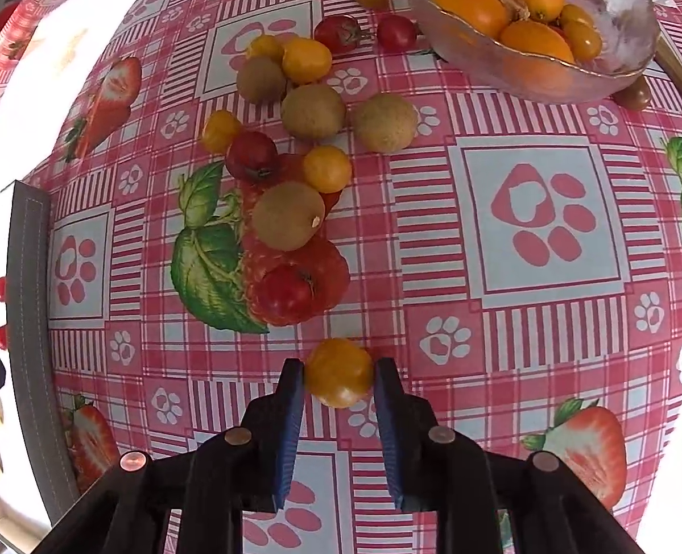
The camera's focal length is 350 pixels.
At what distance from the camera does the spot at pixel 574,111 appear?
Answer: 0.128 meters
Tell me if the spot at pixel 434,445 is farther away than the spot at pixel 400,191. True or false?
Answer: false
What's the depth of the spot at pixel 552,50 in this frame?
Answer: 0.099 meters
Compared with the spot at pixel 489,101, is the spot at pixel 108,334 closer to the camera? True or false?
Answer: false
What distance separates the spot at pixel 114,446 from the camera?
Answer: 0.150 meters
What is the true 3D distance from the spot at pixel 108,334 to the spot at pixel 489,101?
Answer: 0.227 meters
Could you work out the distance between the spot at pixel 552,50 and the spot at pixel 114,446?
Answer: 0.287 meters
